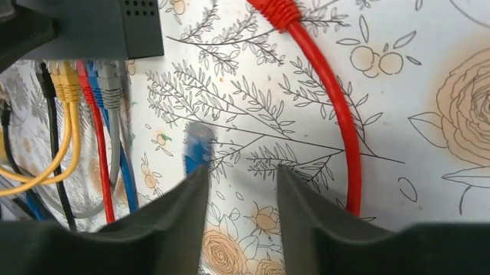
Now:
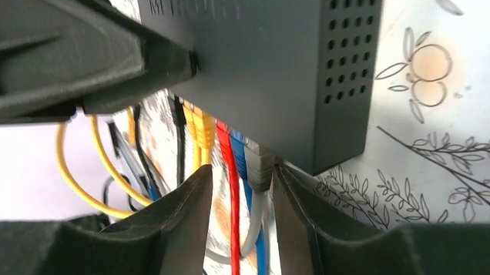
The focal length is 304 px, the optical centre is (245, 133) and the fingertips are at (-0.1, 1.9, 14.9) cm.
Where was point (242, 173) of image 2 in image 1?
[99, 102]
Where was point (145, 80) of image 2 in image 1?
[16, 41]
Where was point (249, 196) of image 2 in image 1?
[107, 119]
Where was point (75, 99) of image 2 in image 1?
out of view
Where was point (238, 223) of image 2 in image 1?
[104, 153]
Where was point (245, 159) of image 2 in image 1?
[99, 88]
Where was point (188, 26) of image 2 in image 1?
[47, 0]
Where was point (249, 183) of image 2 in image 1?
[105, 106]
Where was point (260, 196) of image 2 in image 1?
[114, 113]
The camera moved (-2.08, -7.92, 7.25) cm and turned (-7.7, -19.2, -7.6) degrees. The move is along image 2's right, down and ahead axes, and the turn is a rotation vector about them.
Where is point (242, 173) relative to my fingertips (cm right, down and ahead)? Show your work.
In image 1: (99, 102)
Lens distortion: small
Without the rotation = (99, 102) rotated by (7.7, 19.2, 7.6) degrees = (216, 53)
Parallax in y = 53 - 173 = -120 px
Pixels from centre = 53 - 133 = -80 px
Depth = (focal length * move down - pixels from centre * move ahead) / parallax = (304 * (-7.92) - (-80) * 7.25) / (-120) = (-2407.68 - (-580)) / (-120) = -1827.68 / (-120) = 15.2 cm
Right of the camera = (x - centre x) * depth / focal length = (242 - 245) * 15.2 / 304 = -0.1 cm
Down from the camera = (y - centre y) * depth / focal length = (173 - 133) * 15.2 / 304 = 2.0 cm
From the fingertips = (right, down, depth) - fingertips = (-0.1, 2.0, 15.2) - (-0.1, 1.9, 14.9) = (0.0, 0.1, 0.3) cm
Between the fingers? yes
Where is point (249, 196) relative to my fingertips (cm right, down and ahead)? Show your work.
In image 1: (107, 119)
Lens distortion: small
Without the rotation = (107, 119) rotated by (7.7, 19.2, 7.6) degrees = (221, 70)
Parallax in y = 70 - 196 = -126 px
Pixels from centre = 70 - 133 = -63 px
Depth = (focal length * move down - pixels from centre * move ahead) / parallax = (304 * (-7.92) - (-63) * 7.25) / (-126) = (-2407.68 - (-456.75)) / (-126) = -1950.93 / (-126) = 15.5 cm
Right of the camera = (x - centre x) * depth / focal length = (249 - 245) * 15.5 / 304 = 0.2 cm
Down from the camera = (y - centre y) * depth / focal length = (196 - 133) * 15.5 / 304 = 3.2 cm
From the fingertips = (right, down, depth) - fingertips = (0.2, 3.2, 15.5) - (-0.1, 1.9, 14.9) = (0.3, 1.3, 0.6) cm
Between the fingers? maybe
